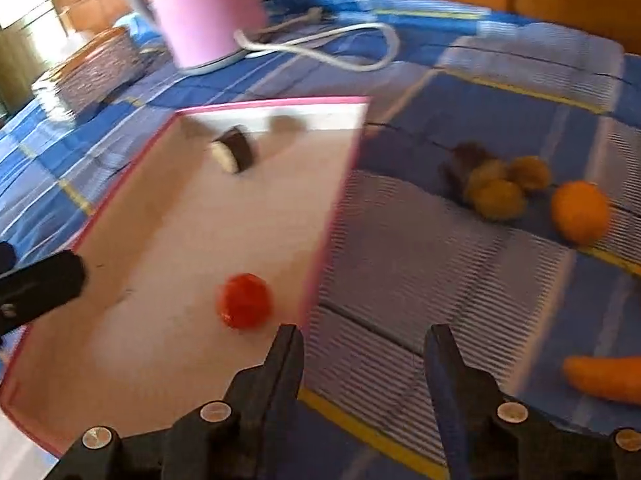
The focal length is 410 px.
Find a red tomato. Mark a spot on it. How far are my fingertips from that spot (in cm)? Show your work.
Where the fingertips would meet: at (366, 338), depth ≈ 12.9 cm
Red tomato: at (245, 303), depth ≈ 19.8 cm
Forward = object depth − fingertip depth = 19.8 − 12.9 = 6.9 cm
Right of the fingertips ≈ -6.1 cm
Down from the fingertips ≈ 0.3 cm
Straight-line distance = √(forward² + right² + down²) = √(6.9² + (-6.1)² + 0.3²) = 9.2 cm
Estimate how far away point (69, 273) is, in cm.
11.5
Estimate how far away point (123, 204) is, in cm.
28.0
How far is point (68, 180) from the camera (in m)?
0.377
